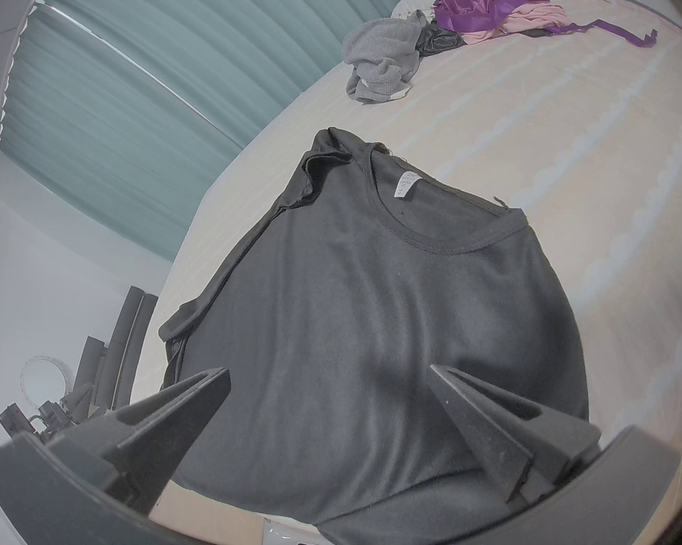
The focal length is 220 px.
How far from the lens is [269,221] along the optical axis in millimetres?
342

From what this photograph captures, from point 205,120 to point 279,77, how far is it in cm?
59.0

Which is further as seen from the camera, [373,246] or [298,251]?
[298,251]

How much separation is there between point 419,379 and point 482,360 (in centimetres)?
3.8

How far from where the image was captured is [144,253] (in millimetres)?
1845

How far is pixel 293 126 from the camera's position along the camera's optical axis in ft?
1.998

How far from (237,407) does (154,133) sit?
75.42 inches

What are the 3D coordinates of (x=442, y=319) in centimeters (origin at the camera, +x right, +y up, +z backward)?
(6.6, -3.1, -13.4)

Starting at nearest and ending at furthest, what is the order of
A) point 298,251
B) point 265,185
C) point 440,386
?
1. point 440,386
2. point 298,251
3. point 265,185

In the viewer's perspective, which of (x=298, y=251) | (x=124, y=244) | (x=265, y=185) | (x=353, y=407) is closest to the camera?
(x=353, y=407)

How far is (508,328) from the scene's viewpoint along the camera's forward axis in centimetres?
10.8

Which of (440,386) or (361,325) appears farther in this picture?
(361,325)

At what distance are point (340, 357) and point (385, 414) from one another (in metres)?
0.055

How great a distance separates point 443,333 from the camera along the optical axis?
129 millimetres

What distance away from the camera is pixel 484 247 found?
5.39 inches

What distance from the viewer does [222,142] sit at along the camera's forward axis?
1296mm

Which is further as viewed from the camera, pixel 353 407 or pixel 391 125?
pixel 391 125

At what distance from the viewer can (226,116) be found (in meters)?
1.160

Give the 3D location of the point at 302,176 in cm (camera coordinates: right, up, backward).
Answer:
(-5.8, 15.0, -32.1)

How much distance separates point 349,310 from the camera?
7.09 inches

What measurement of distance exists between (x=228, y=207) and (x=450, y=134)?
2.041 ft

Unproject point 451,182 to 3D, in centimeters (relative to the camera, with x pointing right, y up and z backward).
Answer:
(10.1, 8.0, -18.0)

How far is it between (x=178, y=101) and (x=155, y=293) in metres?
1.848
